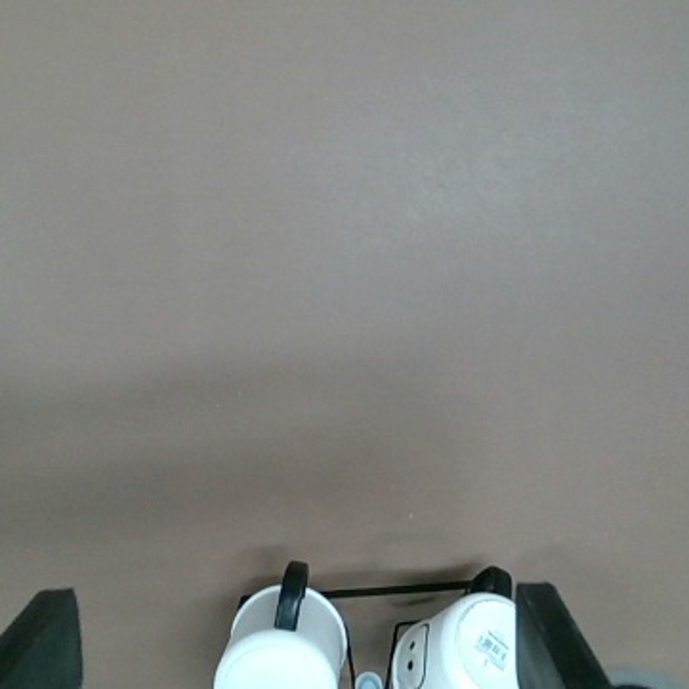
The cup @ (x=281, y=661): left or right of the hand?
left

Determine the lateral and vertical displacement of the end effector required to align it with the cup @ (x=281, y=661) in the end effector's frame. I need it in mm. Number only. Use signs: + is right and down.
[-32, 207]

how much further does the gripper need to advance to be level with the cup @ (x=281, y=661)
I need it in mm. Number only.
321

